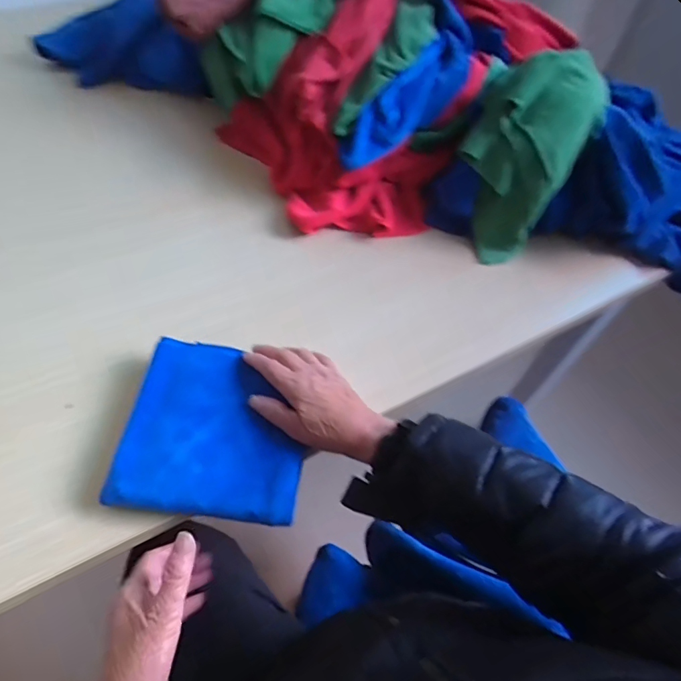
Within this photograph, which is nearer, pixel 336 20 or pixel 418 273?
pixel 336 20

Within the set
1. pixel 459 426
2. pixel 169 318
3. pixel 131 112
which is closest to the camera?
pixel 459 426

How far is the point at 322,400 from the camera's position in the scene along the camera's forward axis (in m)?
0.403

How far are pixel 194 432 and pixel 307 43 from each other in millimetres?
567

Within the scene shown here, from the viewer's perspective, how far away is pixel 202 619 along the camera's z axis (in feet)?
1.482

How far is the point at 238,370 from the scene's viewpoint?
45.5cm

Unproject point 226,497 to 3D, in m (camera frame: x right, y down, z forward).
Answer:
(-0.098, 0.136, 0.386)

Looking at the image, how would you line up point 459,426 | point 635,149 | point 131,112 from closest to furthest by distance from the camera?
1. point 459,426
2. point 635,149
3. point 131,112

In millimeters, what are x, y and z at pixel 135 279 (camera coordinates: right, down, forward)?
(-317, -94, 689)

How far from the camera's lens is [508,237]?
24.12 inches

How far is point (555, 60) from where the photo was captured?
570 mm

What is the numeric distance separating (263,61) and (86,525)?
646mm

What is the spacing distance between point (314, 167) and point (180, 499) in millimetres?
484

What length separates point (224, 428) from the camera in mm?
417

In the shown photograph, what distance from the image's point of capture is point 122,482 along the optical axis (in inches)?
15.27

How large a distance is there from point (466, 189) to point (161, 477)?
520 millimetres

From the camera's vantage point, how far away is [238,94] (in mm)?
701

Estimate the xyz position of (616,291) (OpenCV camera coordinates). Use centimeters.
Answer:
(46.9, -8.2, 75.6)

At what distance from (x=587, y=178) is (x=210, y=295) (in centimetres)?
58.0

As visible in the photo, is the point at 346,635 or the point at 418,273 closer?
the point at 346,635

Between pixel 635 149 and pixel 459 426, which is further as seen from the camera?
pixel 635 149

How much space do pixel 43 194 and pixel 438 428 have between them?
0.687 meters

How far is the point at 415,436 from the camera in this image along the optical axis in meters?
0.369
